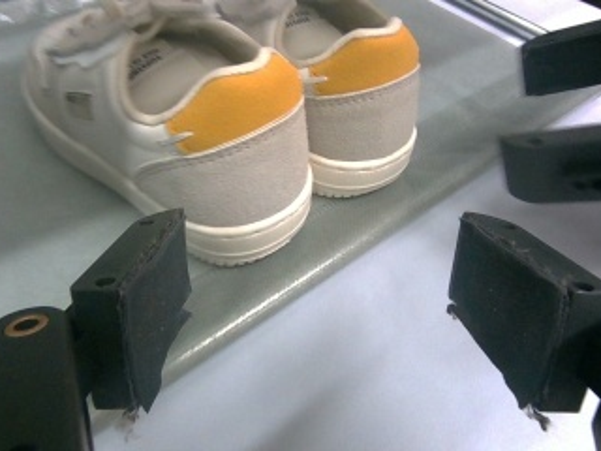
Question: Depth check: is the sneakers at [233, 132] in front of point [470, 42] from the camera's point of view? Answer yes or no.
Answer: yes

